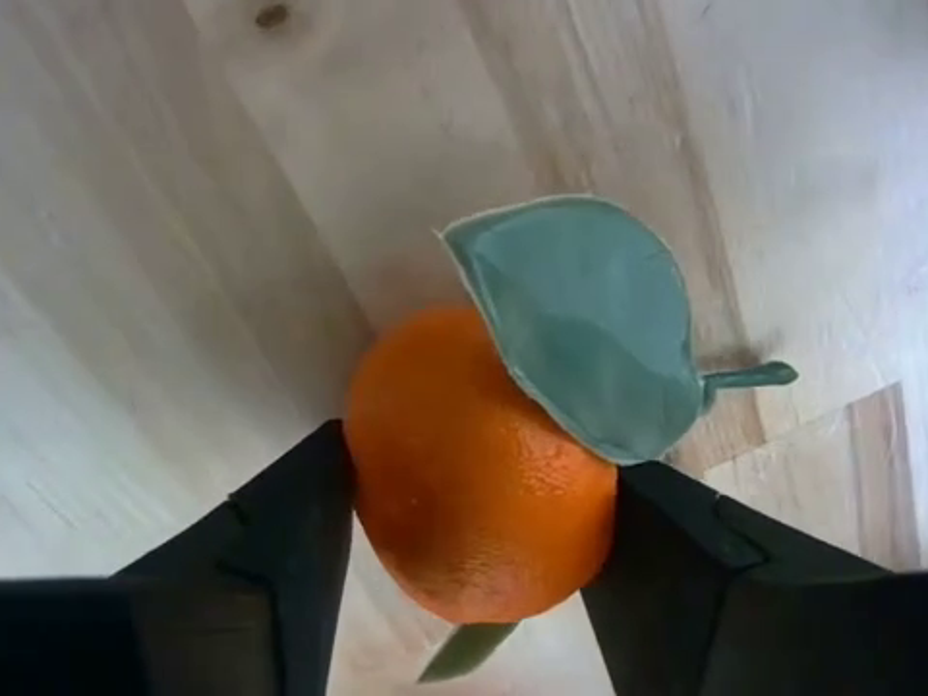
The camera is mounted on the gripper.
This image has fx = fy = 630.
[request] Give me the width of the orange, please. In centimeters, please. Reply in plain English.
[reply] Roughly 4.2 cm.
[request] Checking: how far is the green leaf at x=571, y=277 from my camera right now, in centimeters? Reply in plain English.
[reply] Depth: 7.8 cm.
